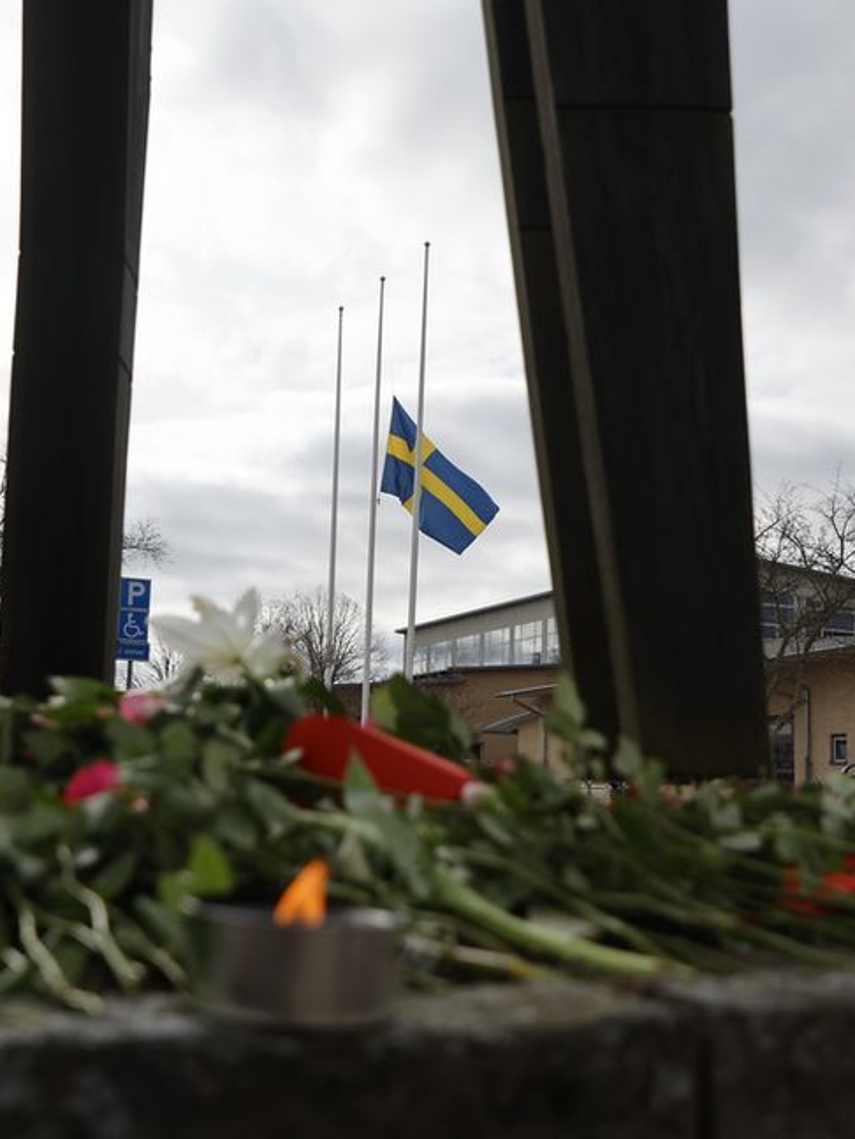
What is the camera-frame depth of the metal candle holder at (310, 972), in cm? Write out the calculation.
Edge pixels: (196, 963), (401, 971)
Real span across the line of sight ≈ 16.9 cm
Apparent span = √((401 - 196)² + (971 - 963)²) = 205 px
Focal length ≈ 1370 px
Depth = focal length × real span / apparent span = 1370 × 16.9 / 205 = 112.9 cm
